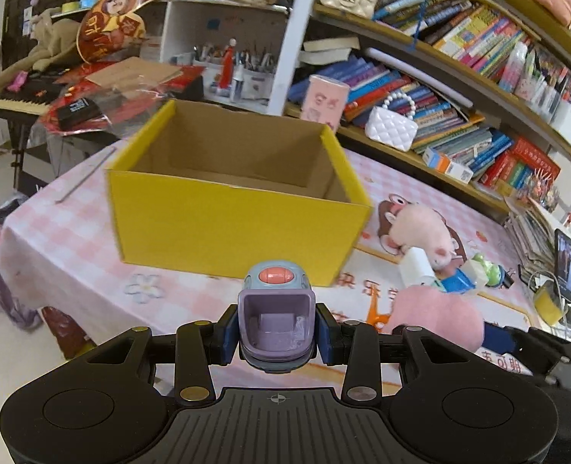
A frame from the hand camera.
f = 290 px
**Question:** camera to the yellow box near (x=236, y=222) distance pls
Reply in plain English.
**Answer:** The image puts the yellow box near (x=236, y=222) at a depth of 251 mm.

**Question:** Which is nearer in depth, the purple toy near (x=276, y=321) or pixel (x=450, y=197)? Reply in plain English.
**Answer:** Looking at the purple toy near (x=276, y=321) and pixel (x=450, y=197), what sits nearer the lens is the purple toy near (x=276, y=321).

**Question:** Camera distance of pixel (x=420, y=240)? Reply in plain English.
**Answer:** Seen from the camera, pixel (x=420, y=240) lies at a depth of 378 mm.

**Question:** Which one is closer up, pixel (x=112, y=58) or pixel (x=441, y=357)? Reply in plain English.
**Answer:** Between pixel (x=112, y=58) and pixel (x=441, y=357), the one that comes first in depth is pixel (x=441, y=357).

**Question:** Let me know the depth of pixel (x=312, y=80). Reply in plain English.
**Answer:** From the viewpoint of this photo, pixel (x=312, y=80) is 520 mm away.

